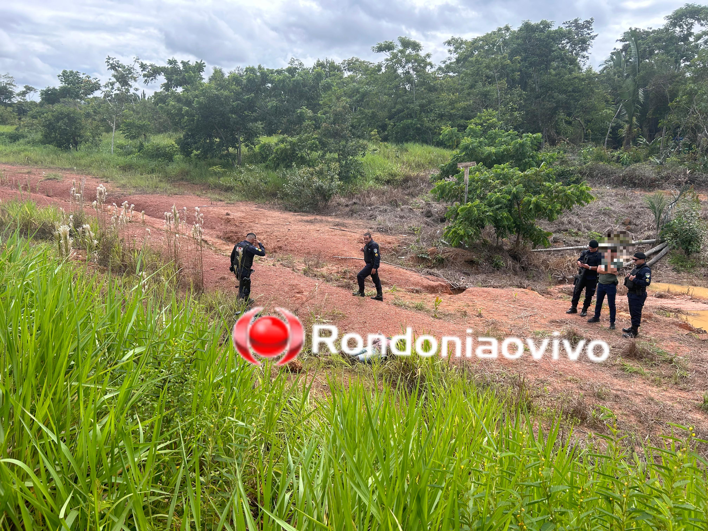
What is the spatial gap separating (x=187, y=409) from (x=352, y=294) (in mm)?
5501

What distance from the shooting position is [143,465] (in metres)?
1.67

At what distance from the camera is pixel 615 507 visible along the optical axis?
1496 mm

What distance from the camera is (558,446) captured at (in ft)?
8.20

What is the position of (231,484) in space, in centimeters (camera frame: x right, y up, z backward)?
(-49, -87, -175)

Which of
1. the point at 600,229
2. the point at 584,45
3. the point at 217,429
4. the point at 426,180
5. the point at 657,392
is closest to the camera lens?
the point at 217,429

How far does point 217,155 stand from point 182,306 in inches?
734

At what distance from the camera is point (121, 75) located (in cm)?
2892

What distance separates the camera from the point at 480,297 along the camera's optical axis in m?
8.06

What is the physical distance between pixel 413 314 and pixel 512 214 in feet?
17.5

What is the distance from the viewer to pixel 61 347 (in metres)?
1.80

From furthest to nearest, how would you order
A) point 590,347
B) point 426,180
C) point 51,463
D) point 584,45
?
point 584,45, point 426,180, point 590,347, point 51,463

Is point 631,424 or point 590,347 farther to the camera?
point 590,347

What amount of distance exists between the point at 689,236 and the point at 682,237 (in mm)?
154

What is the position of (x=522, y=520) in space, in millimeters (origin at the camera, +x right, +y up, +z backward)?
(499, -753, -1305)

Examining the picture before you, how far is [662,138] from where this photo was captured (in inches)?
846

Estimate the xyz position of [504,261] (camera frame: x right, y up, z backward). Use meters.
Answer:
(3.71, 0.09, -10.84)

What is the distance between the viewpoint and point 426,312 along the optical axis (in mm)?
6988

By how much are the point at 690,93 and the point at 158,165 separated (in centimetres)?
2403

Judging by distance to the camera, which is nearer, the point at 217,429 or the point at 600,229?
the point at 217,429

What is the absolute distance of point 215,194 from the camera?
16984 millimetres

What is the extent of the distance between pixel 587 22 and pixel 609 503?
34.2 meters

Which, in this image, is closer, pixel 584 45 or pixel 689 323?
pixel 689 323
